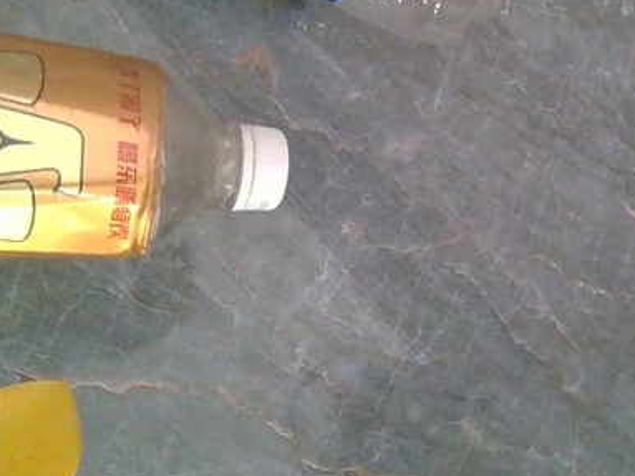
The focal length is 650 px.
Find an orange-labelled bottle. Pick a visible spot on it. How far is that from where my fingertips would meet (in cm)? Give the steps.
Where the fingertips would meet: at (394, 397), depth: about 9.4 cm
Orange-labelled bottle: at (14, 155), depth: about 17.0 cm
Ahead = object depth - fingertip depth = 17.0 - 9.4 = 7.6 cm
Right of the fingertips: about -9.9 cm
Down from the fingertips: about -3.5 cm
Straight-line distance = sqrt(ahead^2 + right^2 + down^2) = sqrt(7.6^2 + (-9.9)^2 + (-3.5)^2) = 13.0 cm
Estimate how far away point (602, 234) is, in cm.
35.2
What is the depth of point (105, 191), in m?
0.18
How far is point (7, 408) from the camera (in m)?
0.08
